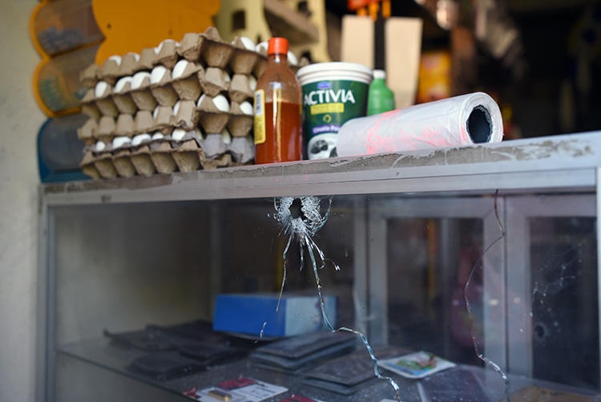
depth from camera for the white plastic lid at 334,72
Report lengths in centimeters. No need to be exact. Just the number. 110
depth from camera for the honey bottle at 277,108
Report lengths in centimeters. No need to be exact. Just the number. 109
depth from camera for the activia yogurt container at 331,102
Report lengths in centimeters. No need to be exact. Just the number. 110
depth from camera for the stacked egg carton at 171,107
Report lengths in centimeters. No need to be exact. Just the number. 115
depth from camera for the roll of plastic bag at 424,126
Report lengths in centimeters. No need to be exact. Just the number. 93
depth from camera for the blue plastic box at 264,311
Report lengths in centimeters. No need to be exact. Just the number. 140
